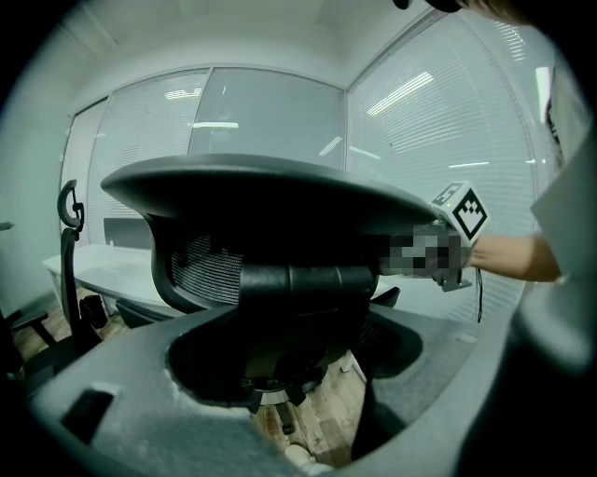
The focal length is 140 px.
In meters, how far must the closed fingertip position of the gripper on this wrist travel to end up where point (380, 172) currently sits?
0.93

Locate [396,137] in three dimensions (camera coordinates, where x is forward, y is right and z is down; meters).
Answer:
(0.604, 0.553, -0.561)

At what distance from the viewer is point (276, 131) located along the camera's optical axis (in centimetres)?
93.2

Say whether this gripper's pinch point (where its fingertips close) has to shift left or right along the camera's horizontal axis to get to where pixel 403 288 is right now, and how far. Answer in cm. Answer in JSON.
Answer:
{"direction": "right", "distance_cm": 52.5}

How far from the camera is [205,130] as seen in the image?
31.00 inches

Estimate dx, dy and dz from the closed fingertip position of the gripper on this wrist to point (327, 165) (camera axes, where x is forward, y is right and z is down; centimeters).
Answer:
(97.4, 23.0, -64.4)

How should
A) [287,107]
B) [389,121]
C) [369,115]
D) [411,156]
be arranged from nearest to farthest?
[411,156]
[389,121]
[369,115]
[287,107]

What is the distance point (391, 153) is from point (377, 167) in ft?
0.42

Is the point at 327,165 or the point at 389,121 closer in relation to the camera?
the point at 389,121

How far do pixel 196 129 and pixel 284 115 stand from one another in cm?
68.9

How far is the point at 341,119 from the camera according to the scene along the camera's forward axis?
40.97 inches

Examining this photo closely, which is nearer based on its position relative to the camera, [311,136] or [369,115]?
[369,115]

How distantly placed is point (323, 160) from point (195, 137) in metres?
1.02

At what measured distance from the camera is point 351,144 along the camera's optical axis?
1.01 m

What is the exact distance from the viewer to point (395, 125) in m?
0.60

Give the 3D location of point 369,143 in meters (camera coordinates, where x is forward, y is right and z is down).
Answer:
(0.812, 0.489, -0.641)

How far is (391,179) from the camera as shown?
683 millimetres

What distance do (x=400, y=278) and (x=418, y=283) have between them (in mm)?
100

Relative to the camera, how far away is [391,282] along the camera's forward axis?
2.215 feet

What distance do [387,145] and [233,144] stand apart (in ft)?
3.40

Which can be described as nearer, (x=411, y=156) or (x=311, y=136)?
(x=411, y=156)

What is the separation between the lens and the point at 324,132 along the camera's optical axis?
1.03 meters

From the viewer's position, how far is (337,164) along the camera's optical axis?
1.10 m

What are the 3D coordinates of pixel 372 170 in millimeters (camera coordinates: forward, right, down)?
(817, 483, -431)

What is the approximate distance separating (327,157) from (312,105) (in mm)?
507

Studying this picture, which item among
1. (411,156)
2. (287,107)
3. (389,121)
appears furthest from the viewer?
(287,107)
